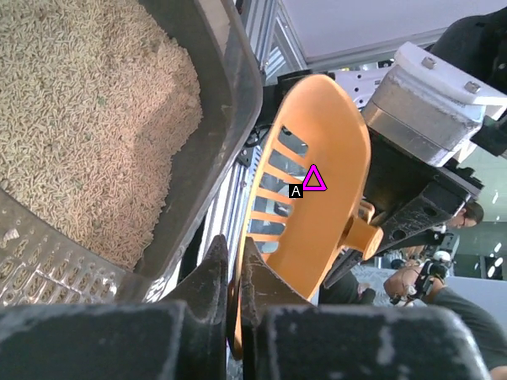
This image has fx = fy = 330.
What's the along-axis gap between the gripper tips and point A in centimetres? 5.0
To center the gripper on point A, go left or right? right
